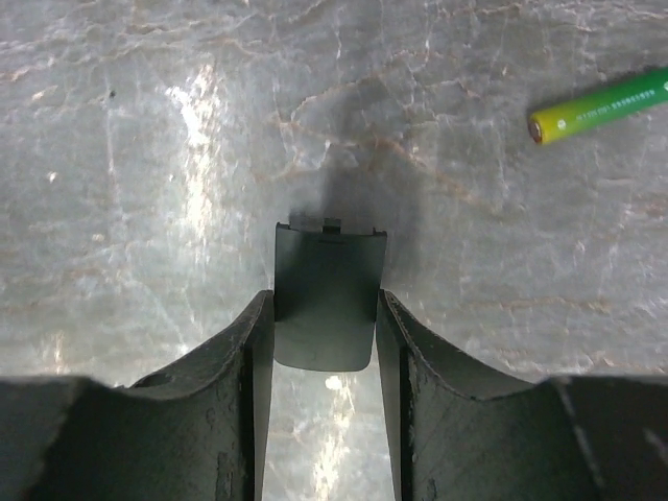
the spot at (81, 181) camera range: 14.7 centimetres
lens-to-spot at (198, 204) distance: 14.9 centimetres
the spot at (525, 97) camera distance: 13.1 centimetres
